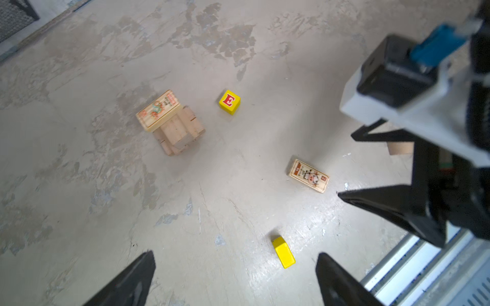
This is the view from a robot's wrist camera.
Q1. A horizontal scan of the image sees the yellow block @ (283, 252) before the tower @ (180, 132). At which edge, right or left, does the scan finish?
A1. left

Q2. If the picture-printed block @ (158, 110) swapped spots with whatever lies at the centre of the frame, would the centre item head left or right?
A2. left

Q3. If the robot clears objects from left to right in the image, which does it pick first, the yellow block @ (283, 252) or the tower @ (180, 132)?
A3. the tower

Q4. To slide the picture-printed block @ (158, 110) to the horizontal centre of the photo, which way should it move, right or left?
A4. right

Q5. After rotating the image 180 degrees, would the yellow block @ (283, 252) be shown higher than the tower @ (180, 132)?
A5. yes

